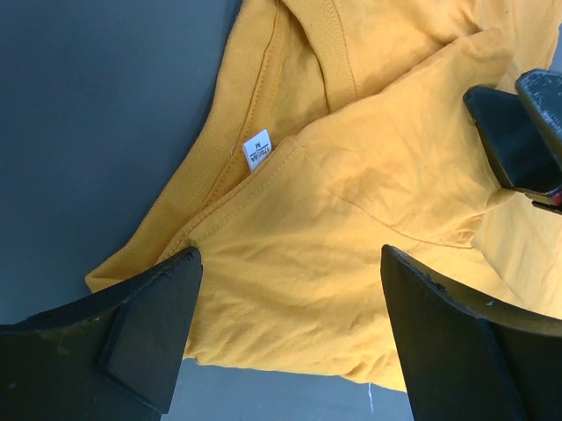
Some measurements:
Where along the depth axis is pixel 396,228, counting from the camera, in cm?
Maybe 22.3 cm.

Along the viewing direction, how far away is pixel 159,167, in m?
It's about 0.139 m away.

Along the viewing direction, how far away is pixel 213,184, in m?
It's 0.148 m away.

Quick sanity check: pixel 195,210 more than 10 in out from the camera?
no

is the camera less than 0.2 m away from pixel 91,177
yes

